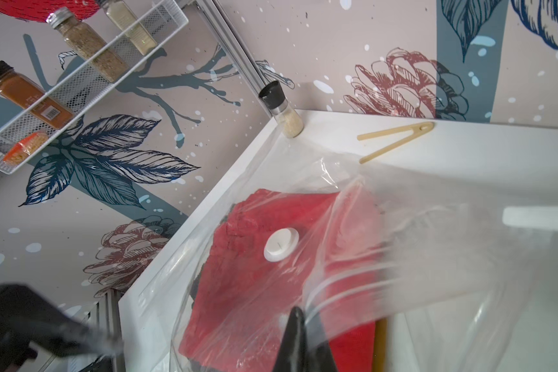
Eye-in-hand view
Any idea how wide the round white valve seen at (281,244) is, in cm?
4.0
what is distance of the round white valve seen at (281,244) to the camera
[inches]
12.6
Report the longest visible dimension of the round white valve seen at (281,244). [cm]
5.8
